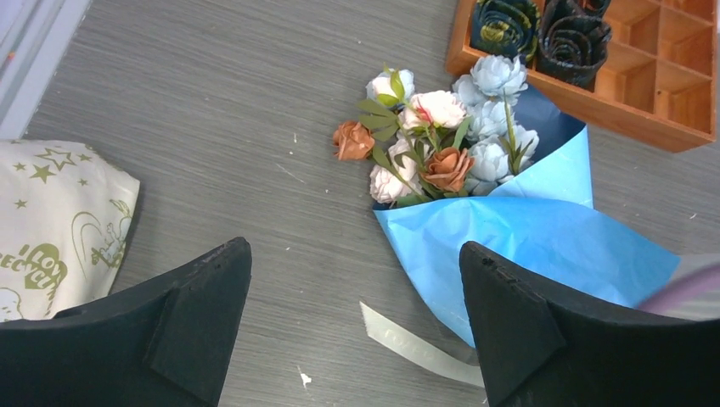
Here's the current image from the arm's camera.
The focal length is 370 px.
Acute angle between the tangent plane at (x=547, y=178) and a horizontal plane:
11 deg
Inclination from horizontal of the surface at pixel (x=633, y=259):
71 deg
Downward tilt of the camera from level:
74 deg
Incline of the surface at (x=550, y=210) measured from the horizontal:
52 deg
